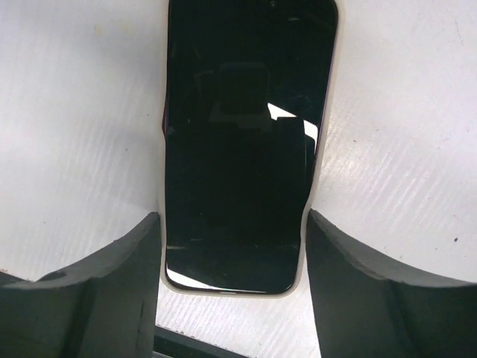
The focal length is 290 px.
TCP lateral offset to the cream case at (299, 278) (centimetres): right 4
